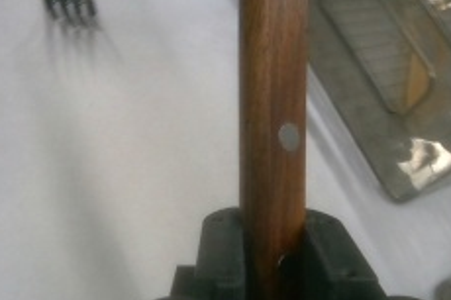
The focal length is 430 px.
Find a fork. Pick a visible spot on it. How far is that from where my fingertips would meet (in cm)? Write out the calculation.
Where the fingertips would meet: at (264, 239), depth ≈ 11.2 cm
Fork: at (67, 6), depth ≈ 21.2 cm
Ahead = object depth − fingertip depth = 21.2 − 11.2 = 10.0 cm
Right of the fingertips ≈ -9.0 cm
Down from the fingertips ≈ -11.0 cm
Straight-line distance = √(ahead² + right² + down²) = √(10.0² + (-9.0)² + (-11.0)²) = 17.4 cm
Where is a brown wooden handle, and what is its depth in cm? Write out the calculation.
Position in the image: (273, 150)
Edge pixels: (240, 144), (304, 144)
Apparent size = 304 − 240 = 64 px
True size ≈ 1.2 cm
Depth = focal length × true size ÷ apparent size = 430 × 1.2 ÷ 64 = 8.1 cm
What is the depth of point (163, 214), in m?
0.185
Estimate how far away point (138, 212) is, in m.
0.182
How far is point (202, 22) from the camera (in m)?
0.239
